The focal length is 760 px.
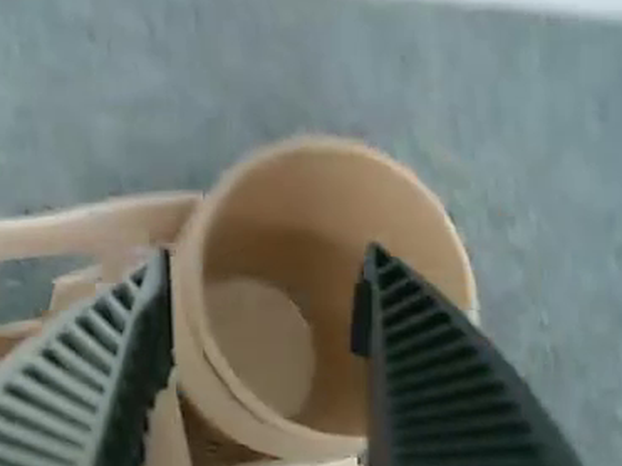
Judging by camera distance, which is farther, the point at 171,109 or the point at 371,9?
the point at 371,9

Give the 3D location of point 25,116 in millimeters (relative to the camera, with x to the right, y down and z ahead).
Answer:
(-147, -60, 379)

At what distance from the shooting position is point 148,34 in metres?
0.423

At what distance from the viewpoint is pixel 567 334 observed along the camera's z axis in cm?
43.7

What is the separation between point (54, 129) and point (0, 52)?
0.053 meters

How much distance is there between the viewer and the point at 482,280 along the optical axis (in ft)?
1.421

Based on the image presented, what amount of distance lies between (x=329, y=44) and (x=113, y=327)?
38.2cm

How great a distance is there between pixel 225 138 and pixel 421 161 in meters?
0.119

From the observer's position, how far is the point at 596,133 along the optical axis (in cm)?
50.6

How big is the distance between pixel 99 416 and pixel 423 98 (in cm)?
40.6

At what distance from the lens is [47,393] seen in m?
0.093

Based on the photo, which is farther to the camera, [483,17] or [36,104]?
[483,17]

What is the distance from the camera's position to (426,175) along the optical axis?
449 mm

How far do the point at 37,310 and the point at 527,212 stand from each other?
0.932 ft

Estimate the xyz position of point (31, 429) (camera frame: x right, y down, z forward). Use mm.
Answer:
(-33, 23, 88)

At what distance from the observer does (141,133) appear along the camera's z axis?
398 mm

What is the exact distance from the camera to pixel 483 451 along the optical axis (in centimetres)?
8.8

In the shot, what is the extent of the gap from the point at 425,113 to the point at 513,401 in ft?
1.265

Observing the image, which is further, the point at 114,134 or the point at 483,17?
the point at 483,17

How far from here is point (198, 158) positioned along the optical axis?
404 mm

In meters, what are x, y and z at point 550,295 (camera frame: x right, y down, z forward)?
(0.135, 0.035, 0.444)
